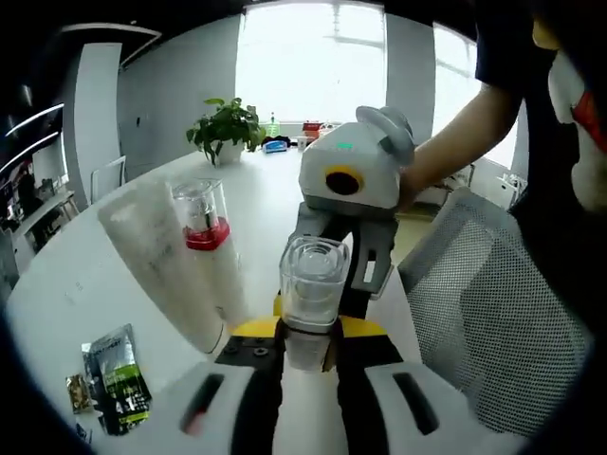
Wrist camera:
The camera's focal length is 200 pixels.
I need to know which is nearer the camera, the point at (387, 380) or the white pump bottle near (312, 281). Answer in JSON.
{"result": "point at (387, 380)"}

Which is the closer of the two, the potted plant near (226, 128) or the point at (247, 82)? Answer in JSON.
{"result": "potted plant near (226, 128)"}

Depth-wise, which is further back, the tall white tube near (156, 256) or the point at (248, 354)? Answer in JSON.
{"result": "tall white tube near (156, 256)"}

